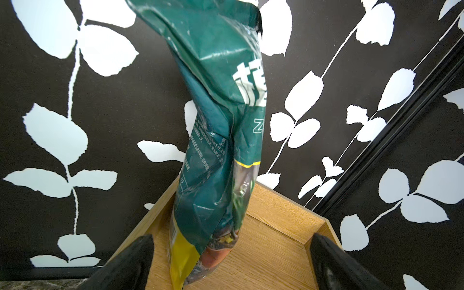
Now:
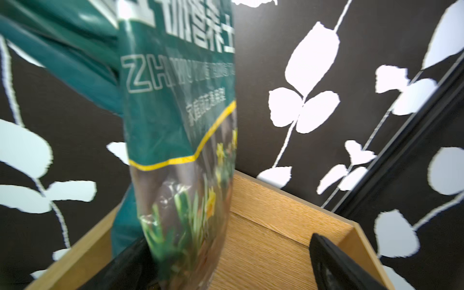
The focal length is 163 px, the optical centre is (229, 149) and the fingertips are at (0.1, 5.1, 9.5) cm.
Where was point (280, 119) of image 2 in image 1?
[277, 135]
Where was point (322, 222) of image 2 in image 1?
[302, 217]
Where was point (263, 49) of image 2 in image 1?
[272, 84]
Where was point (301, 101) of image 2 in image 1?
[293, 124]
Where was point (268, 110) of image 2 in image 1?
[269, 128]
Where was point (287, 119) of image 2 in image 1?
[282, 136]
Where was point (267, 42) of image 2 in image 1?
[275, 80]
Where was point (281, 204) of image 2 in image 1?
[273, 201]
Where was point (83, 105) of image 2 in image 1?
[128, 107]
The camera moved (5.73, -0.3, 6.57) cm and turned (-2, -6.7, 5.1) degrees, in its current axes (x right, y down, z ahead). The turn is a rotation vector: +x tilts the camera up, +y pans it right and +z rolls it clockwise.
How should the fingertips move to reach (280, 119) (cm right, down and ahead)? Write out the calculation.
In image 1: (277, 135)
Lens distortion: small
Corrected for the turn = (277, 135) rotated by (2, 6.7, -5.1) degrees = (297, 123)
Disparity in x = 297 - 280 = 17 px
Pixels from centre = 297 - 229 = 68 px
Depth = (focal length × move right - pixels from centre × move ahead) / disparity = (163 × 5.73 - 68 × 6.57) / 17 = (933.99 - 446.76) / 17 = 487.23 / 17 = 28.7 cm
Right of the camera ≈ 8.9 cm
Down from the camera ≈ -4.9 cm
From the fingertips = (right, down, depth) - fingertips = (8.9, -4.9, 28.7) - (0.1, 5.1, 9.5) = (8.8, -10.0, 19.2) cm
Between the fingers? no
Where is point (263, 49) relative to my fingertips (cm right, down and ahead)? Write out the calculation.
In image 1: (272, 84)
Lens distortion: small
Corrected for the turn = (272, 84) rotated by (2, 6.7, -5.1) degrees = (287, 70)
Disparity in x = 287 - 263 = 24 px
Pixels from centre = 287 - 229 = 58 px
Depth = (focal length × move right - pixels from centre × move ahead) / disparity = (163 × 5.73 - 58 × 6.57) / 24 = (933.99 - 381.06) / 24 = 552.93 / 24 = 23.0 cm
Right of the camera ≈ 4.8 cm
Down from the camera ≈ -13.1 cm
From the fingertips = (right, down, depth) - fingertips = (4.8, -13.1, 23.0) - (0.1, 5.1, 9.5) = (4.7, -18.2, 13.5) cm
Between the fingers? no
